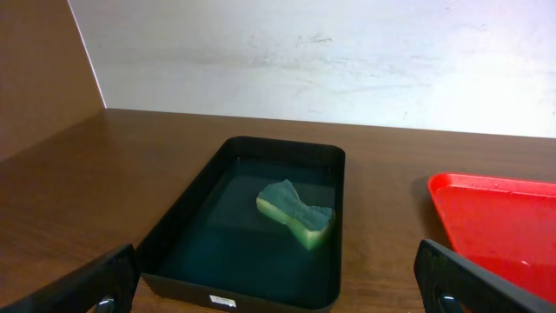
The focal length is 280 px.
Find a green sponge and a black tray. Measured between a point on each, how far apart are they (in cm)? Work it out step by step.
Green sponge: pixel (307, 220), depth ≈ 31.7 cm
Black tray: pixel (219, 256), depth ≈ 30.6 cm
Difference across the image ≈ 10.4 cm
Depth difference = 31.7 − 30.6 = 1.1 cm
Distance = √(difference across the image² + depth difference²) = √(10.4² + 1.1²) = 10.5 cm
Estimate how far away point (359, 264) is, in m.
0.30
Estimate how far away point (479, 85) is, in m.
0.53
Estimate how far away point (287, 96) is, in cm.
60.5
